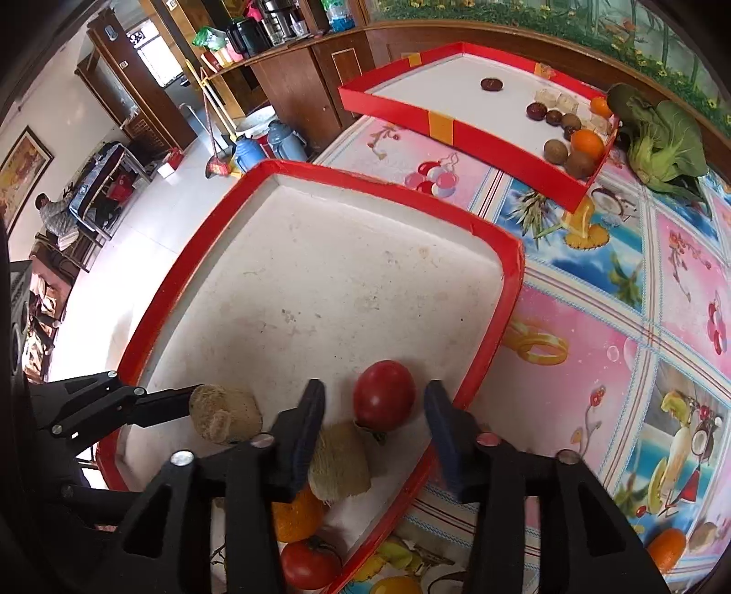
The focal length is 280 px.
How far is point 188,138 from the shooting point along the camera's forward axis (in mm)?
2305

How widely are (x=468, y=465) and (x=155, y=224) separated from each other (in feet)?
8.681

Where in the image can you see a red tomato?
(384, 395)

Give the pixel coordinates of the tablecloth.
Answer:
[640,274]

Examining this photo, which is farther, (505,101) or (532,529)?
(505,101)

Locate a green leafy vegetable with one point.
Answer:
(662, 146)

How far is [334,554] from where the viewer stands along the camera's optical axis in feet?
0.331

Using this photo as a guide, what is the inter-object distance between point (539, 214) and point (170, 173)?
331.2 cm

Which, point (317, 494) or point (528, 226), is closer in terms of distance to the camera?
point (317, 494)

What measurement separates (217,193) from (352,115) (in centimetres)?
109.8

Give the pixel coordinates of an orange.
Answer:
(664, 555)

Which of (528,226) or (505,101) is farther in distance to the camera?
(505,101)

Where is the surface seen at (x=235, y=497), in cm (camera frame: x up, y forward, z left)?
(-4.5, 5.3, 3.4)

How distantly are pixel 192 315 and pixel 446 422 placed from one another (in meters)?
0.191

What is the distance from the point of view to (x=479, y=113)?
0.214m

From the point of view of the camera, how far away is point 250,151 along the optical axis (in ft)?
3.963

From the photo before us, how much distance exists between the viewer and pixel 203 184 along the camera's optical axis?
5.697 ft

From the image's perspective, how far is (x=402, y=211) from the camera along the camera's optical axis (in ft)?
0.553

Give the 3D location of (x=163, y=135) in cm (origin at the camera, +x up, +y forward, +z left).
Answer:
(208.8, 206.8, 243.7)

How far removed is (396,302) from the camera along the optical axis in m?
0.159

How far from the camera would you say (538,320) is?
0.467ft
